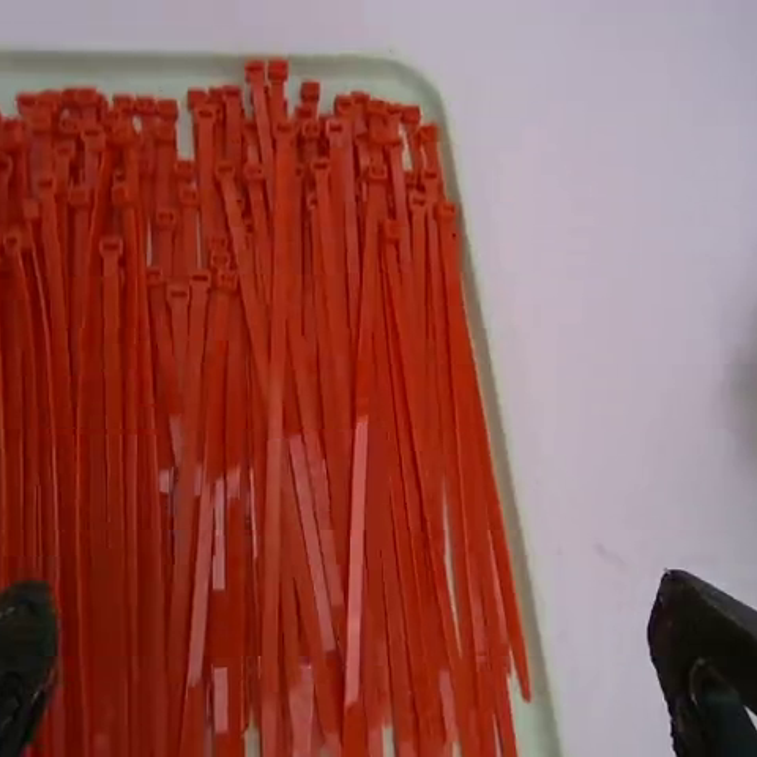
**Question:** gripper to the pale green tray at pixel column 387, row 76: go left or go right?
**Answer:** right

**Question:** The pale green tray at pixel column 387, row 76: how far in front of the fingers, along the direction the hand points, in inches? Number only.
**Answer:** 10.8

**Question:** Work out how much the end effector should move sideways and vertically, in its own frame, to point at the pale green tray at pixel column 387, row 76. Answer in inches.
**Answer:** 0.7 to the right; 3.0 up

